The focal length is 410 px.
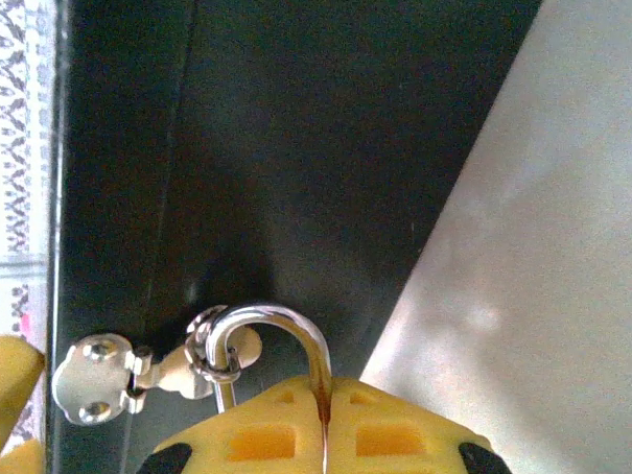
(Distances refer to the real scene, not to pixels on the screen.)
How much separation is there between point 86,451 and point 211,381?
4.2 cm

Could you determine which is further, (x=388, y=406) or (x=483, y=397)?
(x=483, y=397)

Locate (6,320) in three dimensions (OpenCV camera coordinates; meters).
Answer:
(-0.485, 0.130, 0.638)

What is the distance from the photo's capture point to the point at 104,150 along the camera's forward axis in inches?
2.54

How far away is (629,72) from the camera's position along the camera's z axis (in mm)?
74

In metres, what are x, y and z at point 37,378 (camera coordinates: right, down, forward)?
(-0.079, 0.040, 0.115)

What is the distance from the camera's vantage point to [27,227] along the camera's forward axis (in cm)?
60.9

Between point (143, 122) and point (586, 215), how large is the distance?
0.270ft

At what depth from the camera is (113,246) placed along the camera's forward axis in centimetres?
7.3

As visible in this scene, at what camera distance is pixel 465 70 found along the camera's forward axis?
8.2 centimetres

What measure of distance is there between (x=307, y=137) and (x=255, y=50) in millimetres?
18

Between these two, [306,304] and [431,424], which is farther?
[306,304]

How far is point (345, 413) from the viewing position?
7.3 centimetres

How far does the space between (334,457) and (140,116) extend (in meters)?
0.060

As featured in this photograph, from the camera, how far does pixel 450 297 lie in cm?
10.5

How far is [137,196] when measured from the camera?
70 millimetres
